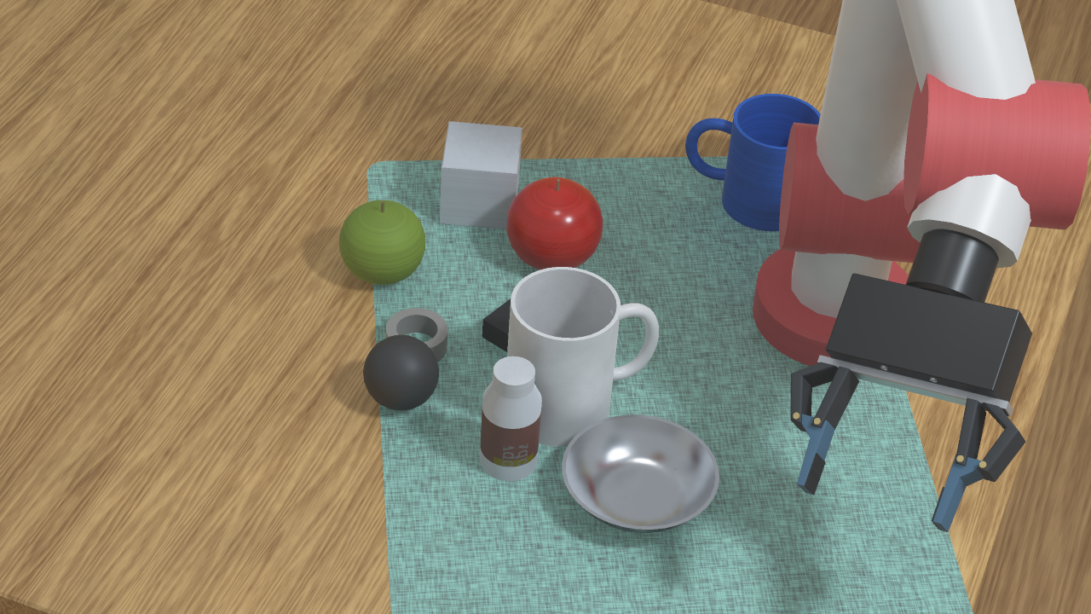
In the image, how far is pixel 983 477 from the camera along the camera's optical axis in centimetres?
142.0

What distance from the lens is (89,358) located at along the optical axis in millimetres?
1708

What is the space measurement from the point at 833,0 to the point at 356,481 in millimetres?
2131

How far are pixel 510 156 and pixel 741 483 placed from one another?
13.84 inches

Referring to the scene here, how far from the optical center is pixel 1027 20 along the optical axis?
356.9 centimetres

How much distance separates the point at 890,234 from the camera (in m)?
1.664

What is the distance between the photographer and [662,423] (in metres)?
1.653

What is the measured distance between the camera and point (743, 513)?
162.7cm

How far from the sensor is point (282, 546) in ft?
5.181

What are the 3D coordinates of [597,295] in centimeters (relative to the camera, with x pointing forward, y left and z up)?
(165.7, -3.8, 0.9)

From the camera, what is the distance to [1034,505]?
2777mm

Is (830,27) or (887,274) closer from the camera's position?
(887,274)

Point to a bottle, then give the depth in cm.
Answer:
(510, 420), 159.6 cm

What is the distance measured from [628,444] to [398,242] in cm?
25.1

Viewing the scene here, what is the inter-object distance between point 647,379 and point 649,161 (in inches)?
10.70

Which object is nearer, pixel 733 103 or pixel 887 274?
pixel 887 274

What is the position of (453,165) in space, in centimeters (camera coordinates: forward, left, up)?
(181.0, 7.4, 11.5)

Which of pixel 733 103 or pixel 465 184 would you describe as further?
pixel 733 103
